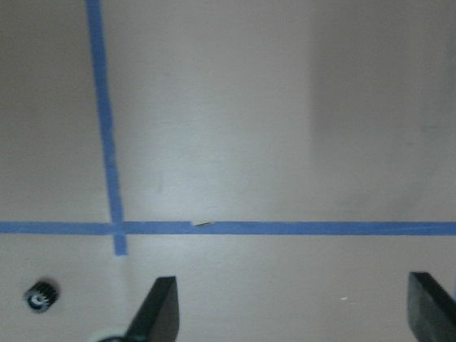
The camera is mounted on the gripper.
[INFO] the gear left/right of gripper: Left
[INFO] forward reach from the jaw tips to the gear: 12 centimeters
